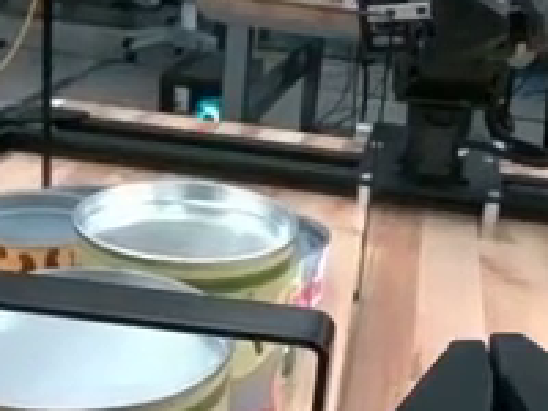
In this image, the depth of the point at (x=272, y=360) is roughly 28 cm.
From the camera's viewpoint, the farther of the point at (x=198, y=346) and the point at (x=445, y=327) is the point at (x=445, y=327).
The range from the camera to the point at (x=56, y=108) is 87 cm.
Checking the point at (x=486, y=45) against the point at (x=464, y=108), the farther from the camera turns out to be the point at (x=464, y=108).
The point at (x=75, y=9) has a depth from the camera of 467 cm.
